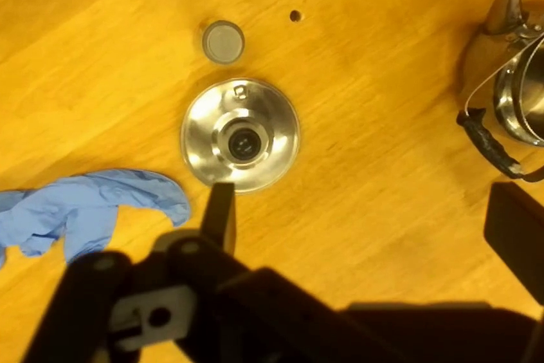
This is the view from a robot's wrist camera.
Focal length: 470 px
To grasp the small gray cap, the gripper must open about 1 inch.
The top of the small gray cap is 2 inches above the tabletop.
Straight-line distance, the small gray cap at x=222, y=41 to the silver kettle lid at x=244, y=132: 3 inches.
